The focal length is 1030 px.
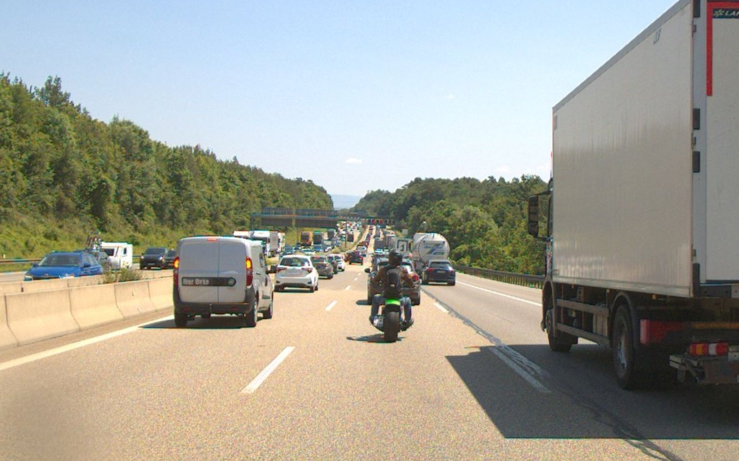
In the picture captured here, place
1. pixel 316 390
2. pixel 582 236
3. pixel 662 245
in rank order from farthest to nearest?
pixel 582 236 > pixel 316 390 > pixel 662 245

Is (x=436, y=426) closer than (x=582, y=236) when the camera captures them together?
Yes

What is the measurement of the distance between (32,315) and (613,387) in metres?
10.5

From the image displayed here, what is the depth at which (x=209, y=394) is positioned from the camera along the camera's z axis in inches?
454

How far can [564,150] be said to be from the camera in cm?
1605

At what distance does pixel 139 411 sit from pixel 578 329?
7.82 m

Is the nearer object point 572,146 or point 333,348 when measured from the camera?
point 572,146

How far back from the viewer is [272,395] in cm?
1155

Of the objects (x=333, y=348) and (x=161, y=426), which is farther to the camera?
(x=333, y=348)

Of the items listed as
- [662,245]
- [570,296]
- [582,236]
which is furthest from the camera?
[570,296]

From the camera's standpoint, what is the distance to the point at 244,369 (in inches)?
558

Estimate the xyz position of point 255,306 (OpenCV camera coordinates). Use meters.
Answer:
(-2.45, 1.57, 22.32)

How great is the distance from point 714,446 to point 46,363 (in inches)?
390

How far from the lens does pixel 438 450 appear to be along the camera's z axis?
8.22 metres

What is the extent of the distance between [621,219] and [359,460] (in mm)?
5839

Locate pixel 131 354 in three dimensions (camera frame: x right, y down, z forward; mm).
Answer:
(-3773, 1880, 16474)

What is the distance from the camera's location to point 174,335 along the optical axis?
795 inches

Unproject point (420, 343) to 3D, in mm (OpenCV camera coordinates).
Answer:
(931, 1968, 18626)

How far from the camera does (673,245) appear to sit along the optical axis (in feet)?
33.4

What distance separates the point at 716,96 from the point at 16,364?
1023 cm

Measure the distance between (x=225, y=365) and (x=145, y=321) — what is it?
1038 cm

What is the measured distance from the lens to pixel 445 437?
8.80 meters

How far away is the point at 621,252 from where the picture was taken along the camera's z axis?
1236cm
